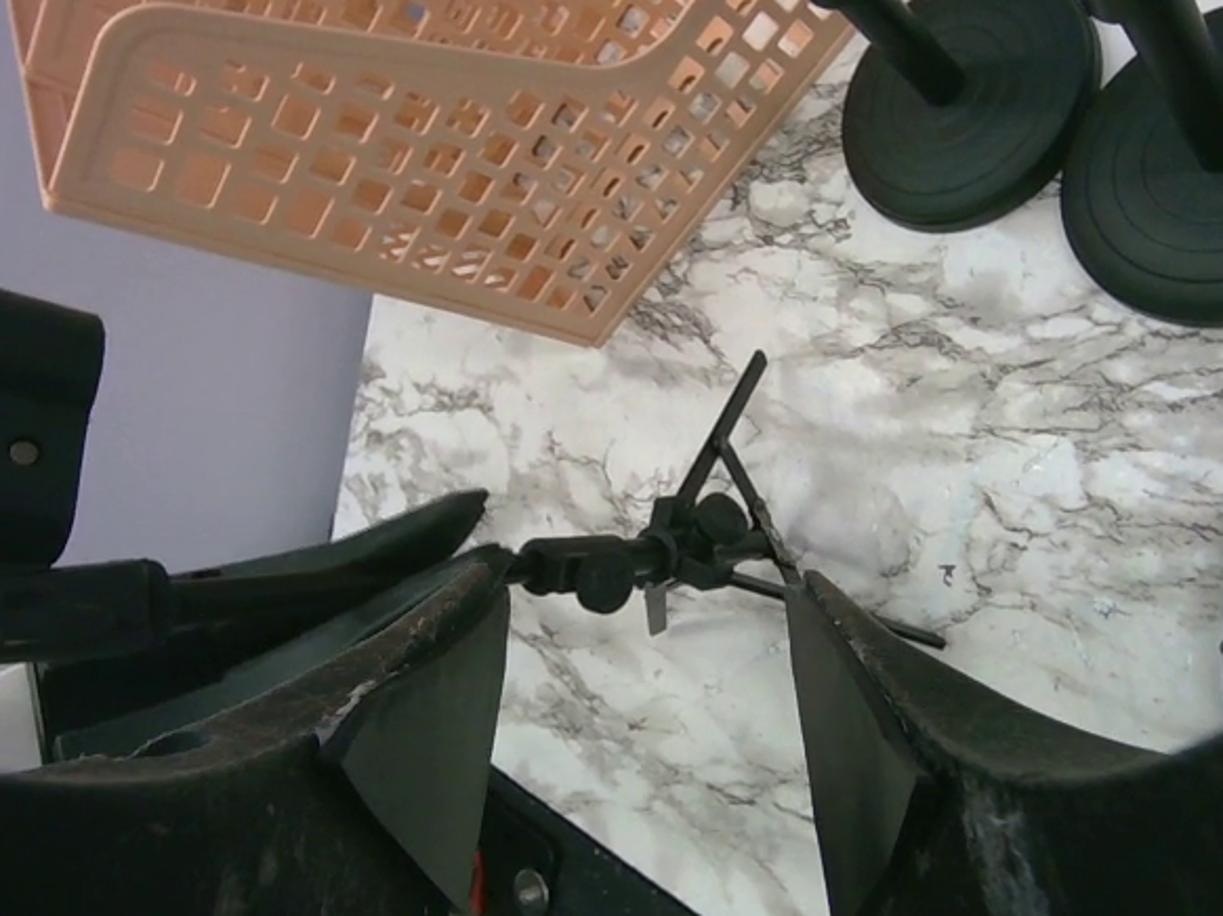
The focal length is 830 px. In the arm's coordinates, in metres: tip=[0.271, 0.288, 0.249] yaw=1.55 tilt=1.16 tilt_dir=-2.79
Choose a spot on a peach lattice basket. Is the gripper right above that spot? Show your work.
Peach lattice basket: pixel (421, 122)
Spot straight below the gripper: (1045, 598)
Gap right in the picture ≈ -0.174 m
Gap up in the picture ≈ 0.195 m
Picture right, in the arm's axes = (cos(yaw), sin(yaw)) = (cos(1.55), sin(1.55)) = (0.021, 1.000)
Picture up, in the arm's axes = (-sin(yaw), cos(yaw)) = (-1.000, 0.021)
Move = gap right × picture right + gap up × picture up = -0.174 × (0.021, 1.000) + 0.195 × (-1.000, 0.021) = (-0.199, -0.170) m
New position = tip + move = (0.271, 0.288) + (-0.199, -0.170) = (0.072, 0.118) m
Length of the move = √((-0.199)² + (-0.170)²) = 0.262 m
Lined up (within 0.02 m)? 0.262 ≥ 0.02, so no
